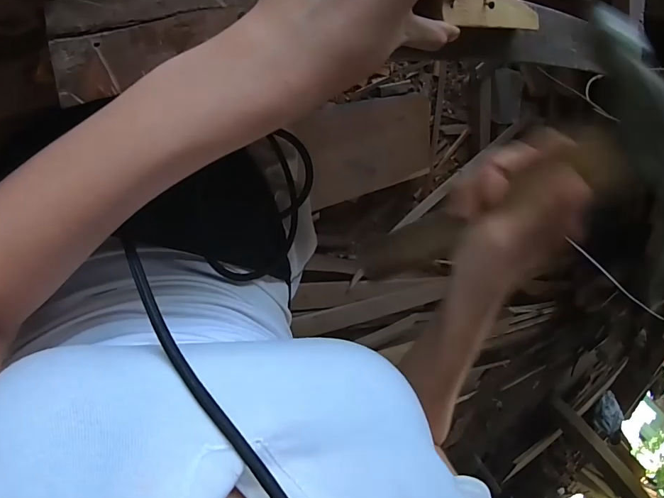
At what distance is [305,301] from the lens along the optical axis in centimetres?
129.6

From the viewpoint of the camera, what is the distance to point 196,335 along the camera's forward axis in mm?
240

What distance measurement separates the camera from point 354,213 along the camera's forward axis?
3.965 ft

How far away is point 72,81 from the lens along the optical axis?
14.8 cm

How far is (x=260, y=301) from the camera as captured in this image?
314 mm

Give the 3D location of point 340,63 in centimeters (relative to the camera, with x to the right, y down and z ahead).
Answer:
(0.6, -7.3, 16.2)

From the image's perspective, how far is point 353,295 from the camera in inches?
52.14

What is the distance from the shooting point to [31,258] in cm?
14.5

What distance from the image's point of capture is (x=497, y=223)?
0.711 feet

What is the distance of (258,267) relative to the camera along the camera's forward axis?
32.6 centimetres
